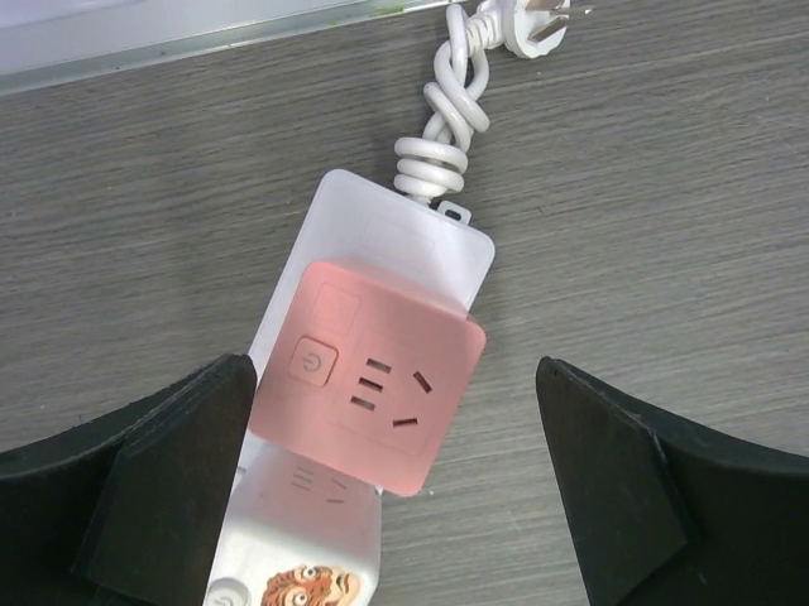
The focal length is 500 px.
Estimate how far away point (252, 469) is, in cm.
18.3
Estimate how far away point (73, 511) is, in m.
0.067
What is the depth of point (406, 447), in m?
0.151
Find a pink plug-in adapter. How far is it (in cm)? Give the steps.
Location: (374, 356)
Endpoints: (278, 335), (455, 410)
Size in the image = sqrt((455 - 278)^2 + (410 - 335)^2) = 192 px
Actual size ≈ 5.8 cm
Distance from the camera = focal length * actual size / size in the image = 500 * 5.8 / 192 = 15.1 cm
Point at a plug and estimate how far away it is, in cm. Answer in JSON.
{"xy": [301, 527], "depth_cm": 16.0}
